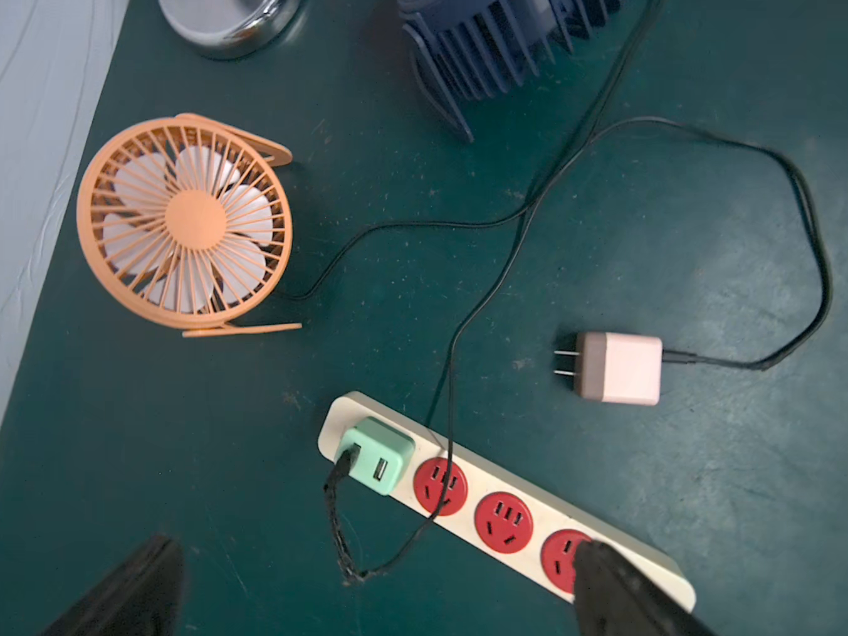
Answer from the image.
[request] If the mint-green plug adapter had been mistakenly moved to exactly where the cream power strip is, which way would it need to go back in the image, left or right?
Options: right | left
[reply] left
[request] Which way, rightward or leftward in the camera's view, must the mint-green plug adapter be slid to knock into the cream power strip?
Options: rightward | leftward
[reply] rightward
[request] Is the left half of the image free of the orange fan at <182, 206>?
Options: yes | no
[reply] no
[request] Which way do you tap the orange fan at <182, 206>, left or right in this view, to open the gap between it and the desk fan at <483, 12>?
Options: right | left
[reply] left
